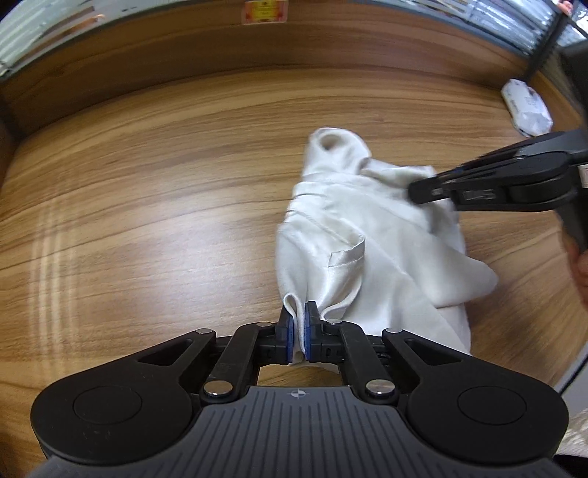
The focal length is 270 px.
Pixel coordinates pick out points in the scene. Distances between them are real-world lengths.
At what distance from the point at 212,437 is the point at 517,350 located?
0.947 feet

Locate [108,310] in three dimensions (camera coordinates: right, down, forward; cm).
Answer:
(-14.6, 4.8, 17.0)

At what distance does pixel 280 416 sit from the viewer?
48 mm

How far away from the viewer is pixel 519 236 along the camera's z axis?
0.804 feet

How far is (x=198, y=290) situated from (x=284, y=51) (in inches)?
12.30

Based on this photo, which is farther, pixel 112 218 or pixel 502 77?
pixel 502 77

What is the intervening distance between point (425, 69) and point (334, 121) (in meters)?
0.262

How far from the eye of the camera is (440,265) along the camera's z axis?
0.165 m

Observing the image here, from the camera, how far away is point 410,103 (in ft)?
0.992

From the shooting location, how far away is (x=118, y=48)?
214 millimetres

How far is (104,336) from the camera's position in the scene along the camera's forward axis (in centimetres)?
16.1

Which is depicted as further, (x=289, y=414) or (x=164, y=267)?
(x=164, y=267)

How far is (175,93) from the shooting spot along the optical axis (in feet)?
0.892

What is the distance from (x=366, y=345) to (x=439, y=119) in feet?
1.109

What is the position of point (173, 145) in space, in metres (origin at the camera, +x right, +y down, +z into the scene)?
(-0.124, -0.101, 0.238)

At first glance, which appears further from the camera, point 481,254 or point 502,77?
point 502,77

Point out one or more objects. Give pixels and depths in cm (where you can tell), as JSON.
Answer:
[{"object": "wooden table", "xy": [154, 206], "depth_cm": 20.9}, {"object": "white plastic packet", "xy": [527, 107]}, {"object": "crumpled white satin garment", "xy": [371, 243]}]

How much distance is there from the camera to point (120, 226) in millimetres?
199
